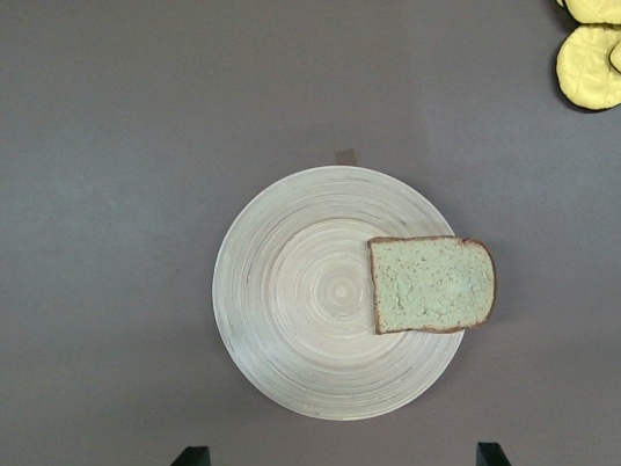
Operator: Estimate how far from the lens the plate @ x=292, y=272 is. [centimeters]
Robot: 55.4 cm or so.
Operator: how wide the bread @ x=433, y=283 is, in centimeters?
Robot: My estimate is 14.0 cm.
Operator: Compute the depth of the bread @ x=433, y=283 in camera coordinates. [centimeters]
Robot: Close to 51.1 cm.
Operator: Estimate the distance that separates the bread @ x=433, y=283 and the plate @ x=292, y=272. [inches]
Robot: I'd say 6.9 in.
